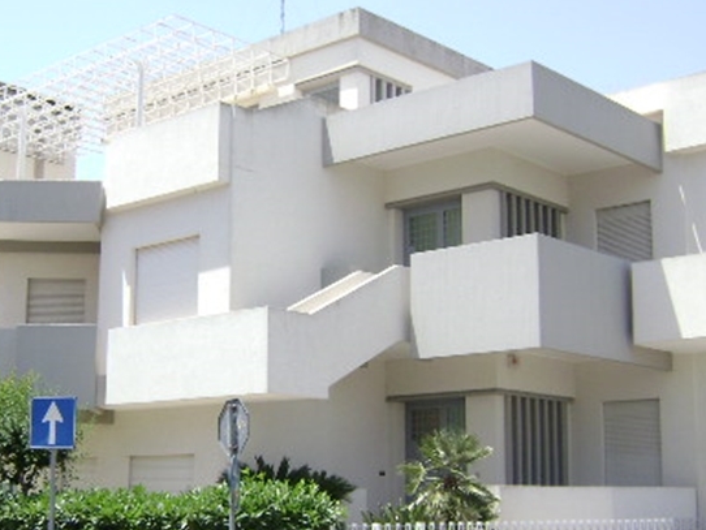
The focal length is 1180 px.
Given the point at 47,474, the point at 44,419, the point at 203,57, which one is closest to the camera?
the point at 44,419

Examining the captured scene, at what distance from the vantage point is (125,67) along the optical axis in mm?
24956

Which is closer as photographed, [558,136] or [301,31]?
[558,136]

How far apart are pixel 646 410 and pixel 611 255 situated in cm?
332

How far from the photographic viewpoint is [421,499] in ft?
59.0

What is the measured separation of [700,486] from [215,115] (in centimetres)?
1112

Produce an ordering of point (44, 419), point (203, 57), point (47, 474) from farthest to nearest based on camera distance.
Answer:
1. point (203, 57)
2. point (47, 474)
3. point (44, 419)

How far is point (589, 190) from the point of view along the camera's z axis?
23.8 metres

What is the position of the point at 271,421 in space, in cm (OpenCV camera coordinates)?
(-142, 272, 2049)

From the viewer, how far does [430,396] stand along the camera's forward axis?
22.0 meters

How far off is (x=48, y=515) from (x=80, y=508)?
490mm

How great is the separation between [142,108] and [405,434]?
8.33 meters

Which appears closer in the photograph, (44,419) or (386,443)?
(44,419)

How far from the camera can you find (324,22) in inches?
1004

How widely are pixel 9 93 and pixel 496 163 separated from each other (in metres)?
13.7

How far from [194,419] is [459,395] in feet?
15.8

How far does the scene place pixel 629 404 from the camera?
2280 centimetres

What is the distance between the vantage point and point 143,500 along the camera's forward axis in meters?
14.1

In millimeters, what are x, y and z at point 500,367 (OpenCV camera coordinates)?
(2632, 1831, 20983)

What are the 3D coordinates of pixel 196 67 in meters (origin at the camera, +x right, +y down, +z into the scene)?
(-3.37, -4.24, 25.60)

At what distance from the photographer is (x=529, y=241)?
19261 mm

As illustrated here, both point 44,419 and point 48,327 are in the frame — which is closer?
point 44,419

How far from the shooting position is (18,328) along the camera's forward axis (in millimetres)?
22452
